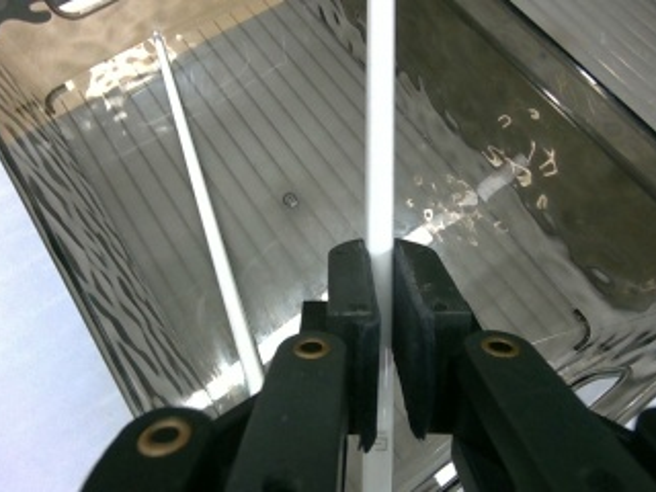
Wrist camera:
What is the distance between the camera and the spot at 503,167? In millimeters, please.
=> 184
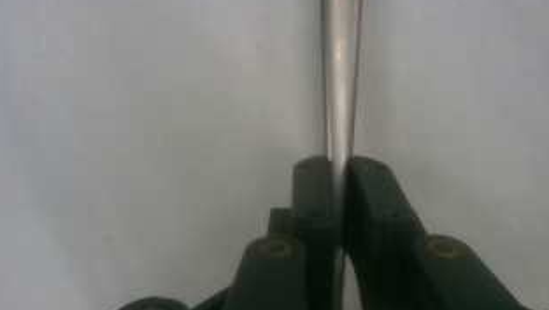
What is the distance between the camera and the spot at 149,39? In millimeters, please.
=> 132
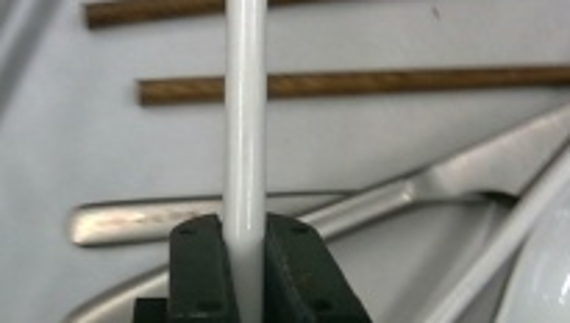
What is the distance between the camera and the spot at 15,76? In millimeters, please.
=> 178
